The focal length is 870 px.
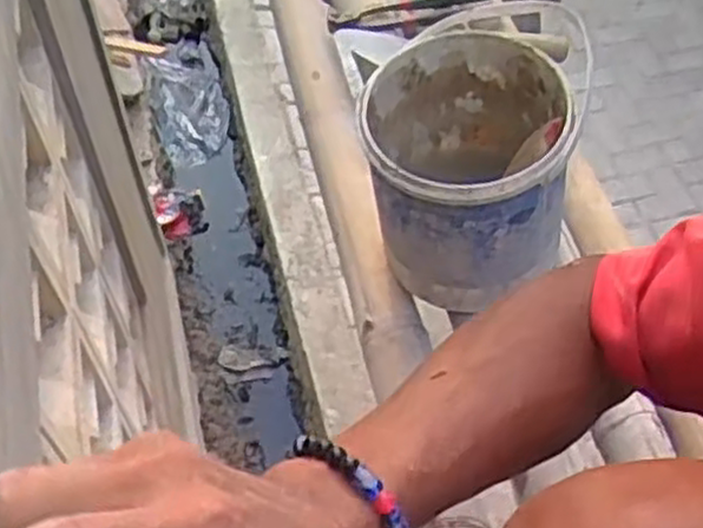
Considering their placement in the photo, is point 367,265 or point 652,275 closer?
point 652,275

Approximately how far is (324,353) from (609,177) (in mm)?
938

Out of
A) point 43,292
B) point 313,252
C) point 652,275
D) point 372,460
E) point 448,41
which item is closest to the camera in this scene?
point 372,460

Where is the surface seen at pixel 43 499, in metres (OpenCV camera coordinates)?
(-0.085, 0.065, 0.249)

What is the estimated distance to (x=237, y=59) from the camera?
110.81 inches

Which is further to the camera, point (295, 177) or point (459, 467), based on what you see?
point (295, 177)

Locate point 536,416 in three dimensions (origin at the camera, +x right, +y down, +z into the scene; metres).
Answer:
(0.082, 0.068, 0.382)

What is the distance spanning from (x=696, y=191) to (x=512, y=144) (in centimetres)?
189.5

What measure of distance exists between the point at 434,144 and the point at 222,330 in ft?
6.09

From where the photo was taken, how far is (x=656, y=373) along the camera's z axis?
0.39m

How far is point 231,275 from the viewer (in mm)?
2682

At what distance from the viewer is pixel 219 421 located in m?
2.46

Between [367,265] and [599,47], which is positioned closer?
[367,265]

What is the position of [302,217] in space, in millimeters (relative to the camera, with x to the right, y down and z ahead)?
(-140, -133, 2517)

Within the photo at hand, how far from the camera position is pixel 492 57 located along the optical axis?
0.74 meters

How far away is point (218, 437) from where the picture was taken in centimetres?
243.0

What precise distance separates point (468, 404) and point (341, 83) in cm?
63.9

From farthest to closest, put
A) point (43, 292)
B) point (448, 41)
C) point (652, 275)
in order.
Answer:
1. point (43, 292)
2. point (448, 41)
3. point (652, 275)

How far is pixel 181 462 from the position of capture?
266 mm

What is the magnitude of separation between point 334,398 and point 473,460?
1.87 metres

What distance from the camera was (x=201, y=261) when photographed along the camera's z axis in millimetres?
2725

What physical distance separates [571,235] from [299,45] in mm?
366

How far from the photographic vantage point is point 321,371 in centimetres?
222.5
